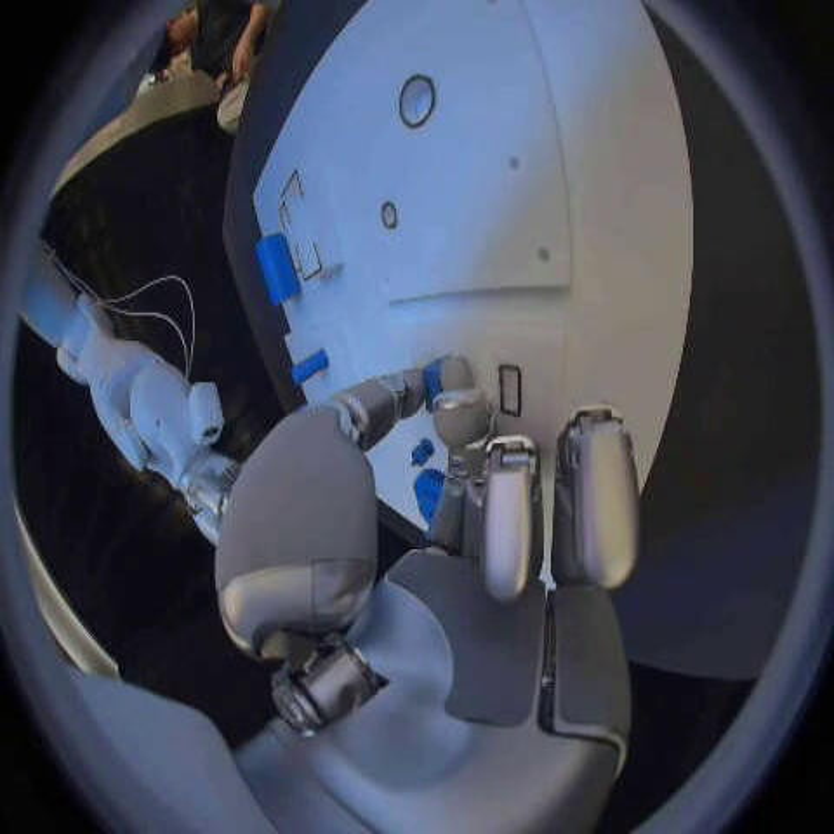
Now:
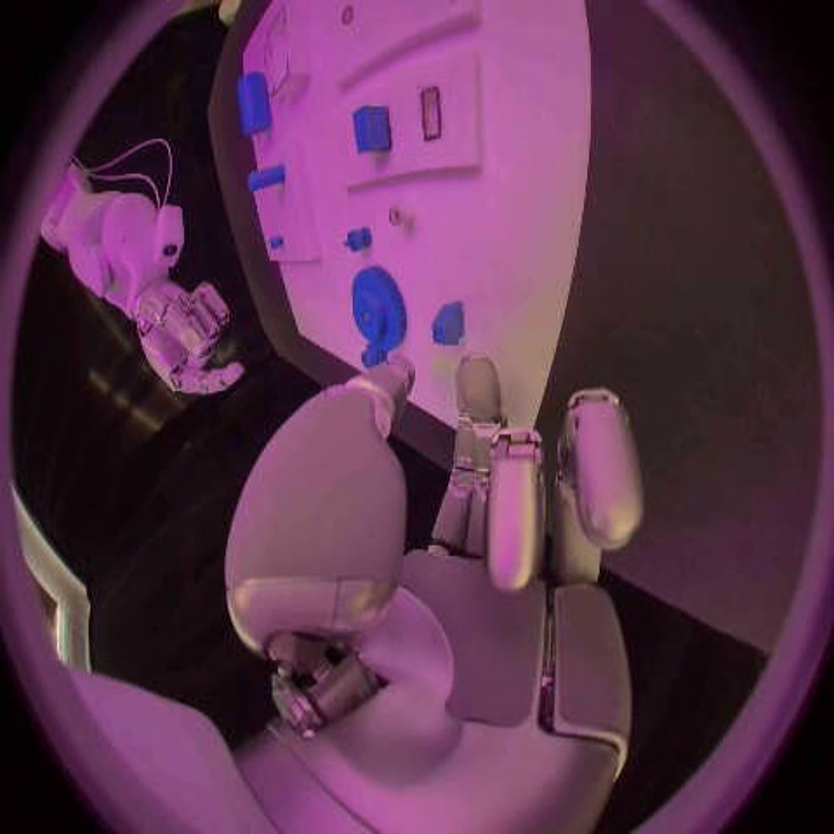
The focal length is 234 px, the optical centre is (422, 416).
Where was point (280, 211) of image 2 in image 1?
[325, 389]
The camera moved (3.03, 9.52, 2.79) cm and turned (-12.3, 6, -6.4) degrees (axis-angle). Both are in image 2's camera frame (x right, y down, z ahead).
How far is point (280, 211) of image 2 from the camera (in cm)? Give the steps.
Match in image 1: (325, 389)
Lens distortion: too large to triangulate
Estimated depth ≈ 20.6 cm
